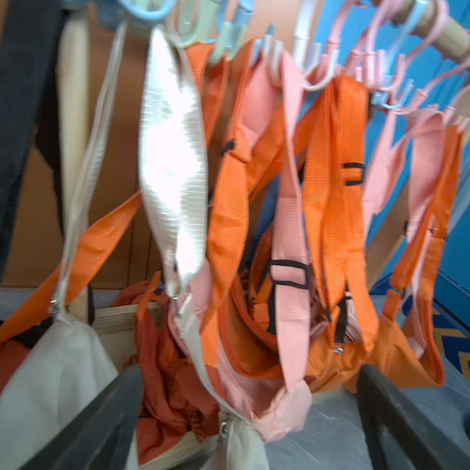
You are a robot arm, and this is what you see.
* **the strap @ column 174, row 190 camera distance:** 21 centimetres
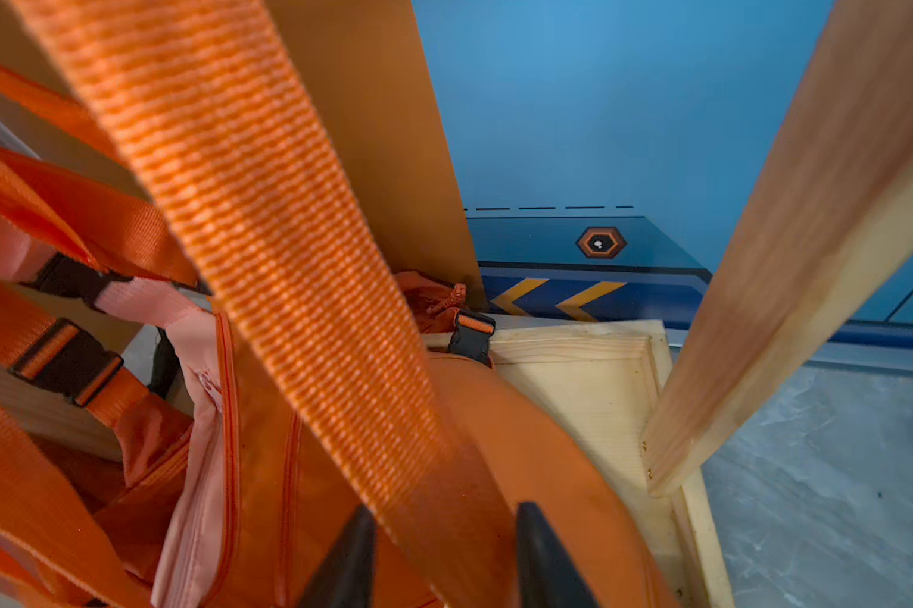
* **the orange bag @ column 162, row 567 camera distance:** 28 centimetres
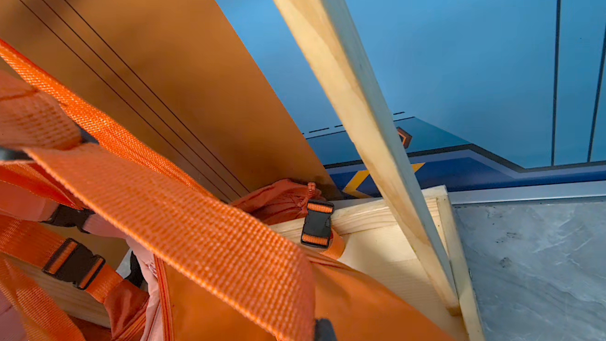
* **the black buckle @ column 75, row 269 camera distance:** 40 centimetres
